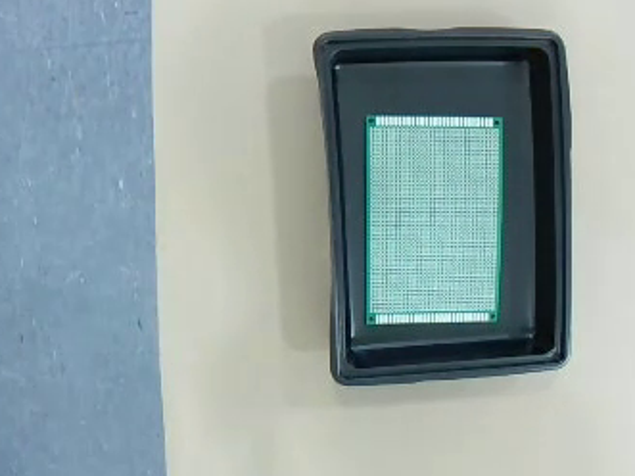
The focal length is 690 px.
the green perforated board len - 4.7 in.
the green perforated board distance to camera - 14.8 in.
